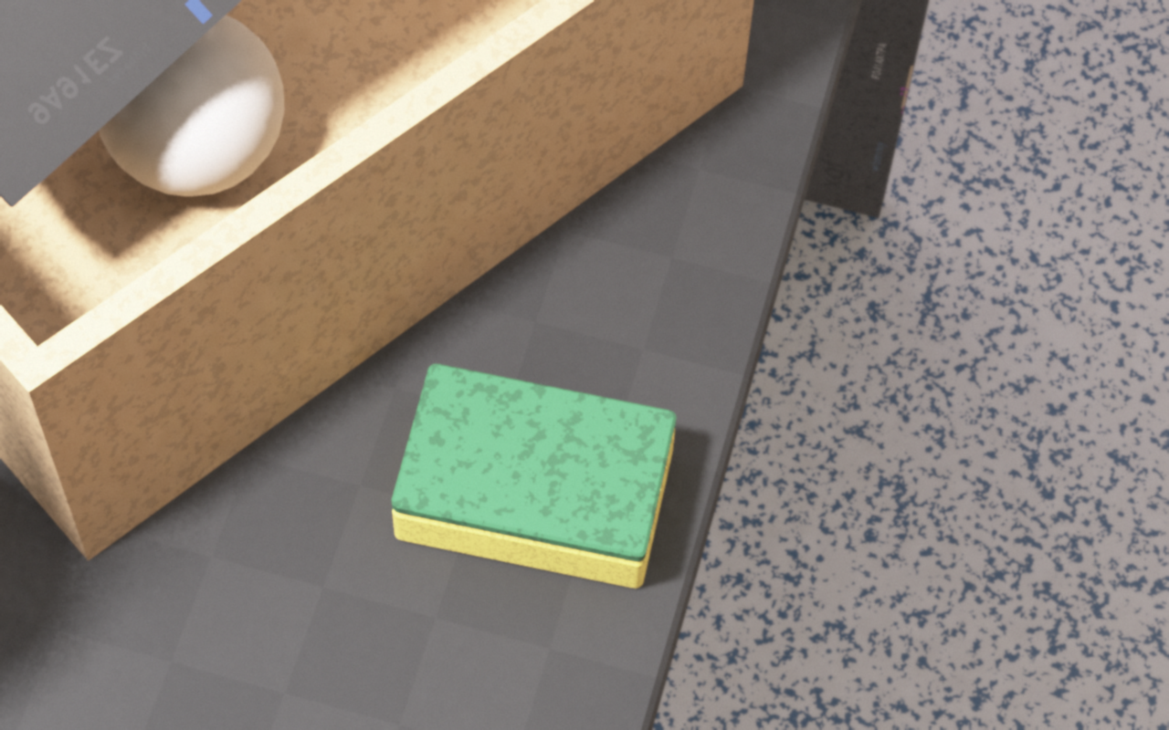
Prompt: How long would a straight line from the sponge at column 533, row 475 to the ball at column 202, row 116 be?
Response: 16.9 cm

Prompt: How much distance separates the camera from the ball at column 202, row 116?
Response: 88.7 cm

Prompt: Where along the depth axis is the sponge at column 533, row 475, counting from the camera?
Response: 85.9 cm

Prompt: How far from pixel column 1148, row 109 is pixel column 858, row 422?
Response: 37.6 cm

Prompt: Report the point-to-point distance between pixel column 98, row 404 and pixel column 254, row 474.
Response: 9.8 cm

